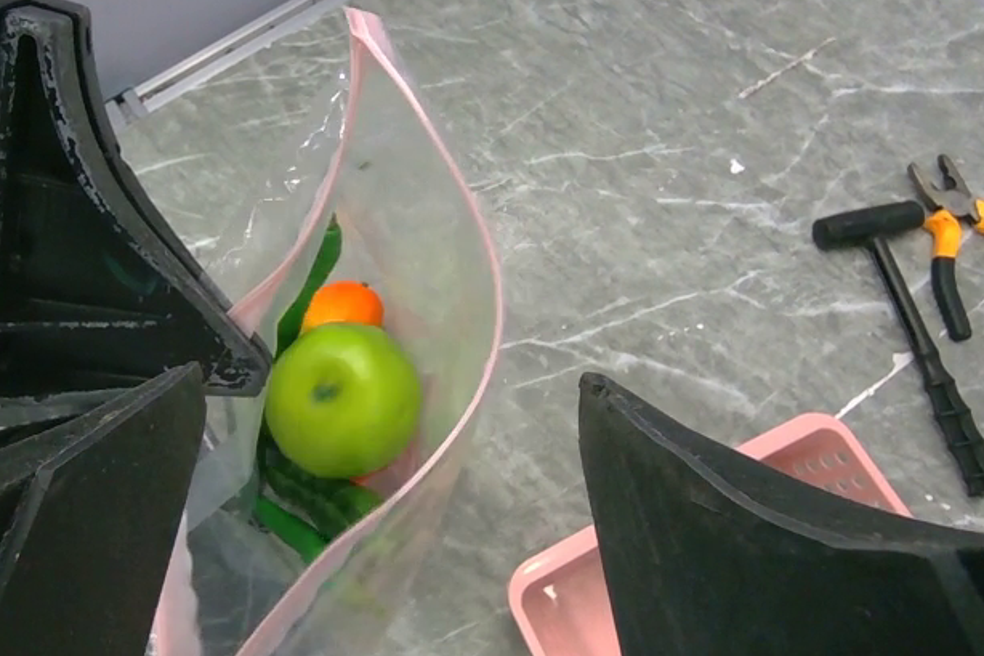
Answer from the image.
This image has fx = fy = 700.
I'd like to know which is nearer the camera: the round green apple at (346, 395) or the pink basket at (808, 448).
round green apple
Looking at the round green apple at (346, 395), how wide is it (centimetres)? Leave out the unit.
7.6
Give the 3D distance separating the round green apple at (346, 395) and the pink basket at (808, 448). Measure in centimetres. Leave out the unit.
26.7
